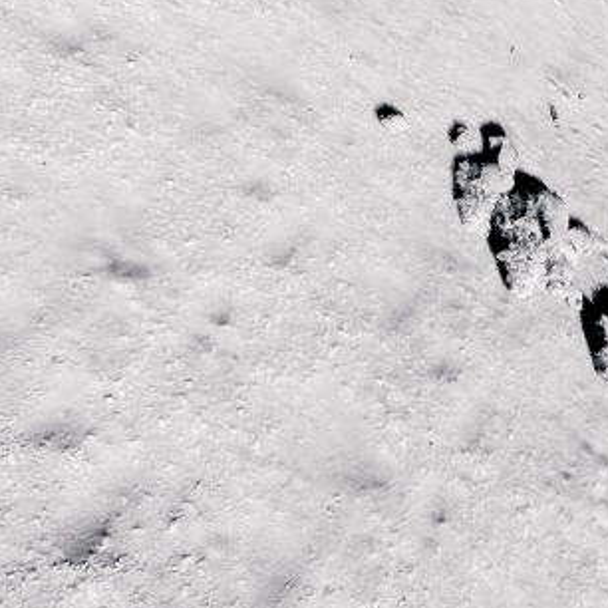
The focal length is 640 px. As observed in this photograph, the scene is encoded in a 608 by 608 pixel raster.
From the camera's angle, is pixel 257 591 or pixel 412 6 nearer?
pixel 257 591

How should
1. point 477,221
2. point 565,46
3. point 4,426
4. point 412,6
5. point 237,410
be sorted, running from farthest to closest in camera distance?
point 565,46 > point 412,6 > point 477,221 > point 237,410 > point 4,426

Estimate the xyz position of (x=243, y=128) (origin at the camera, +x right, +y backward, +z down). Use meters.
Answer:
(-0.94, -9.71, -2.79)

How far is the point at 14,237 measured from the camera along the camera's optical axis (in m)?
7.49

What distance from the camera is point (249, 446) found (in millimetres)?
8324

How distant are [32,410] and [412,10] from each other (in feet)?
35.6

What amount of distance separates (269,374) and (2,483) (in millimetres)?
3210

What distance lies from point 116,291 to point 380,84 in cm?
673

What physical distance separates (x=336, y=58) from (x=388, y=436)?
6.68 m

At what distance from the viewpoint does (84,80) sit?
845cm

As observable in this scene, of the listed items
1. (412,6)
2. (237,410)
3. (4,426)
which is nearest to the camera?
(4,426)

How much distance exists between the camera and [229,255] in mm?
8950

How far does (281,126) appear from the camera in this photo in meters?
10.1

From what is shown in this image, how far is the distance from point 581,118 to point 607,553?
10.2 m

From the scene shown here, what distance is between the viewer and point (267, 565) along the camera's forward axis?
8.03 metres

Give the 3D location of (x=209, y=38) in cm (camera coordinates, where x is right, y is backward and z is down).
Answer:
(-153, -979, -431)

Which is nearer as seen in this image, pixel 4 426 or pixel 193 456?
pixel 4 426

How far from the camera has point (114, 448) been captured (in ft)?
24.6

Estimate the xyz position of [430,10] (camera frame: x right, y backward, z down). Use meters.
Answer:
(2.89, -13.39, -6.70)

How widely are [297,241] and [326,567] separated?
4.25m

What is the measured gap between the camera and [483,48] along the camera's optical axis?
14.1 m

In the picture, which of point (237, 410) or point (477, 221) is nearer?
point (237, 410)

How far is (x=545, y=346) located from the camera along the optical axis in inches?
475
